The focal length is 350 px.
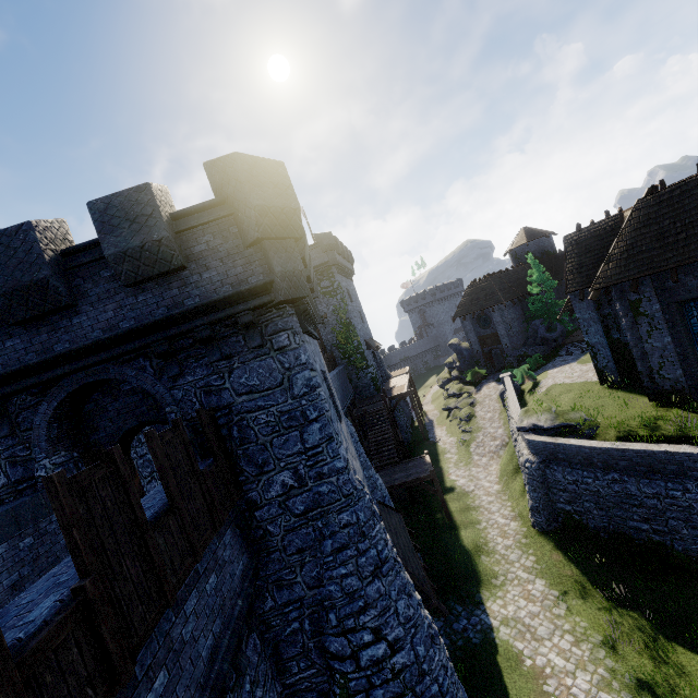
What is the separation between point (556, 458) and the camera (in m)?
16.3

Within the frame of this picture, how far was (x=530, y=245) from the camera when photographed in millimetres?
45156

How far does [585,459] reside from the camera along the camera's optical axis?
15.1m

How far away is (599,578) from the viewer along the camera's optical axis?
13773mm

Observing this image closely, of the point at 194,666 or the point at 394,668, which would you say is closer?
the point at 194,666

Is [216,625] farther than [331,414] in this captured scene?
No

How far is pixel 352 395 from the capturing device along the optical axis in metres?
33.2

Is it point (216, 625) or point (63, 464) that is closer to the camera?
point (216, 625)

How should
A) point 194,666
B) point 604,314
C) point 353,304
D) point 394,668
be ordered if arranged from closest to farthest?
point 194,666 → point 394,668 → point 604,314 → point 353,304

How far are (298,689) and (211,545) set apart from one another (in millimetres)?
5070

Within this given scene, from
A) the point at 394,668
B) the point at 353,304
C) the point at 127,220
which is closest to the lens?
the point at 127,220

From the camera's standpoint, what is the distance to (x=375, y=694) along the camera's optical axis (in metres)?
7.86

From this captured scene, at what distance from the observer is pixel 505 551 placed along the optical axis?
17.3m

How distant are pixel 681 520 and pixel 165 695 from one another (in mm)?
16162

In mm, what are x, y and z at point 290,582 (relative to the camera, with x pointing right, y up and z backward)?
(-1399, -5609, -8367)

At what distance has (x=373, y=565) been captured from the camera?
838 centimetres

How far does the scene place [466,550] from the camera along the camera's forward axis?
17.8 metres

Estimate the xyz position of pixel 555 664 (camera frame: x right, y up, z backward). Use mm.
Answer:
(6903, -10545, -11656)

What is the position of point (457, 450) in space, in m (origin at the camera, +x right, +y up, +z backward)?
(9.13, -8.58, -29.38)

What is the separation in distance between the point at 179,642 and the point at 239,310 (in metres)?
5.83

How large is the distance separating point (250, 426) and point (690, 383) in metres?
18.4

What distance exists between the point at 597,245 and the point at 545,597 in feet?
57.8

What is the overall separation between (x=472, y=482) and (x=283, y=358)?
817 inches
